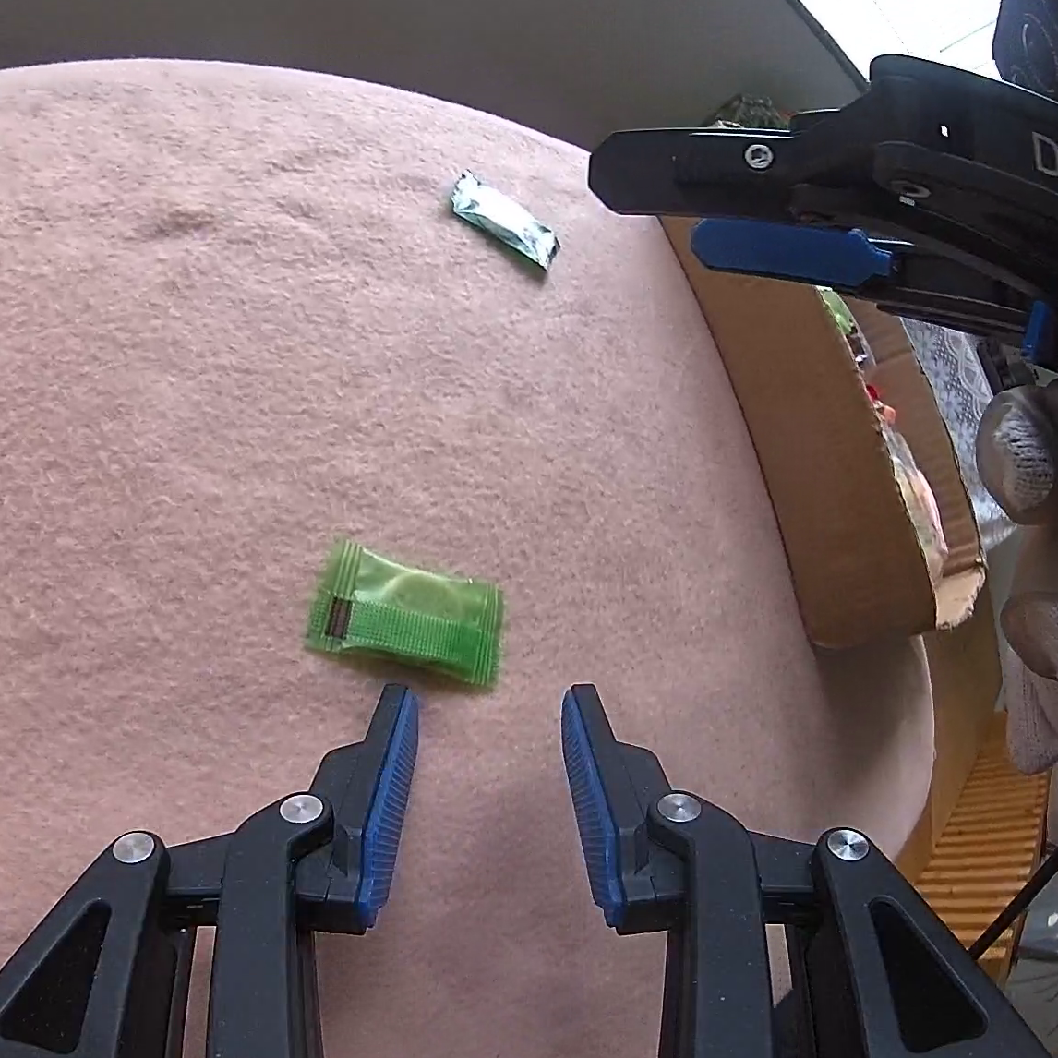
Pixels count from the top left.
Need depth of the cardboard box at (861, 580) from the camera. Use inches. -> 7.4 in
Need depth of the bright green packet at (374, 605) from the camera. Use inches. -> 4.9 in
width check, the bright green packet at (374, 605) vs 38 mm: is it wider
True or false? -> False
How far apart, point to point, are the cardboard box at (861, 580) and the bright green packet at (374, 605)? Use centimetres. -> 18.4 cm
